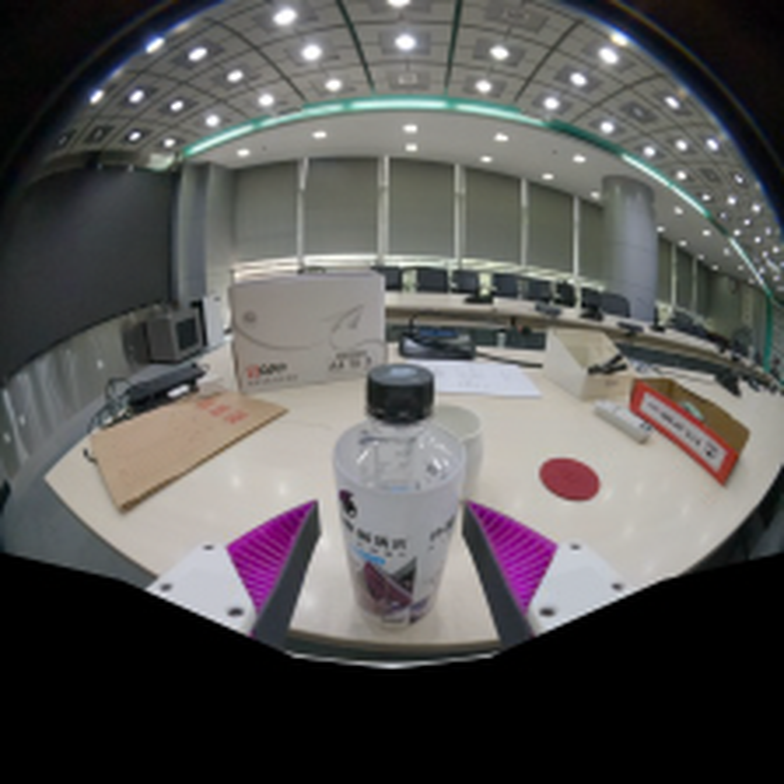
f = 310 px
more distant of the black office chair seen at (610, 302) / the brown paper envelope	the black office chair
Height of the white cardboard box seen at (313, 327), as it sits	213 millimetres
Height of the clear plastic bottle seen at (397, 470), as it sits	189 millimetres
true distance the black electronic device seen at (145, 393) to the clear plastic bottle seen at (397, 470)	629 millimetres
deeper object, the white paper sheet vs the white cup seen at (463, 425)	the white paper sheet
